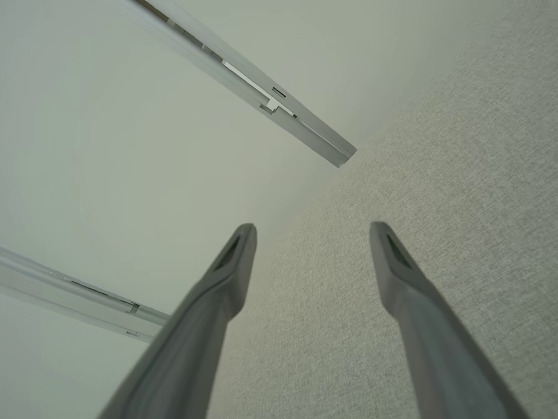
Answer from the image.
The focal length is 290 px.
So how far away from us is the spot at (21, 187) in this picture? Report lengths in millimetres. No need to be exact. Tell me briefly.
=> Its depth is about 912 millimeters.
So how far away from us is the spot at (453, 29) in this picture? Report lengths in millimetres. No need to be exact. Tell me briefly.
=> Its depth is about 557 millimeters.
So how far away from us is the spot at (117, 295) in this picture? Report lengths in millimetres. No need to be exact. Tell me briefly.
=> Its depth is about 1207 millimeters.
So how far away from us is the spot at (429, 343) in this picture? Report lengths in millimetres. No need to be exact. Tell me briefly.
=> Its depth is about 62 millimeters.
